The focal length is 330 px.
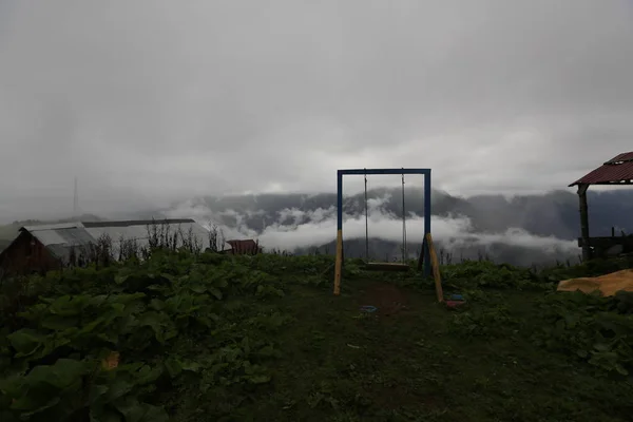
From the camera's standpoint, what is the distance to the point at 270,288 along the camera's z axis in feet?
21.1

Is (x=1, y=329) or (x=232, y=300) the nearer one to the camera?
(x=1, y=329)

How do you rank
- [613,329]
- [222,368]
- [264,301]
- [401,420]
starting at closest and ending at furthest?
1. [401,420]
2. [222,368]
3. [613,329]
4. [264,301]

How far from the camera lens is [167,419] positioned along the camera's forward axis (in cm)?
299

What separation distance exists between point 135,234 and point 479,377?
72.0 feet

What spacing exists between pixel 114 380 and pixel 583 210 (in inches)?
583

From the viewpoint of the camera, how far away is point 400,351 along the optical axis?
4551 millimetres

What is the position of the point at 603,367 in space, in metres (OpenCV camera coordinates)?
(3.47, 1.89, 3.99)

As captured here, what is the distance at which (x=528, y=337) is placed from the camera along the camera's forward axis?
4.93 meters

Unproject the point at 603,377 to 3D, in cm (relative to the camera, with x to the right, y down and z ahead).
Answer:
(337, 195, 388)

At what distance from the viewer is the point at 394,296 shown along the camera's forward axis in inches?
271

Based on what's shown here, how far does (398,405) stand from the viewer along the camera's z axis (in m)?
3.41

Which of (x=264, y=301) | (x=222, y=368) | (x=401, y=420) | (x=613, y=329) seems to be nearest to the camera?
(x=401, y=420)

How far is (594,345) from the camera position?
441 cm

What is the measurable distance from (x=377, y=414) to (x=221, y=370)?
1.83 meters

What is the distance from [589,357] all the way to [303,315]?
13.1 ft

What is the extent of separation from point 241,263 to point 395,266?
3.85 m

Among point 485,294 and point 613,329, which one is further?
point 485,294

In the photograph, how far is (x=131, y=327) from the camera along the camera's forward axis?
14.0 ft

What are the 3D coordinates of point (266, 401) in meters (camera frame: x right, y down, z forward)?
(-0.52, 1.99, 3.46)

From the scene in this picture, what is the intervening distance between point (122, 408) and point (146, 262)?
4.84 meters

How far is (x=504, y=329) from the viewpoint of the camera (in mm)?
5117

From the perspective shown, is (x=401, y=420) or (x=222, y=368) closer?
(x=401, y=420)
